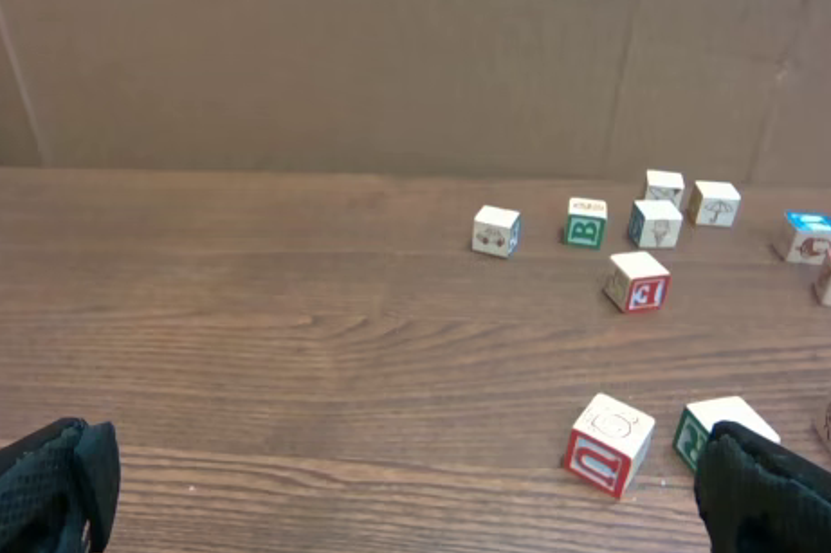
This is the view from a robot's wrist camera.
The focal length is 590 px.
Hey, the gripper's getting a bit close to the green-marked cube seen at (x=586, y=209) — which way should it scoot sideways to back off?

left

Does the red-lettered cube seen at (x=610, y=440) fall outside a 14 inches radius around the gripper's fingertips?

no

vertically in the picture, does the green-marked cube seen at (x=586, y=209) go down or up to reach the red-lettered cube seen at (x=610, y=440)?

down

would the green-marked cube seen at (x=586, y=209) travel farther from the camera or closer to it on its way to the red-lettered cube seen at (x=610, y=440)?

closer

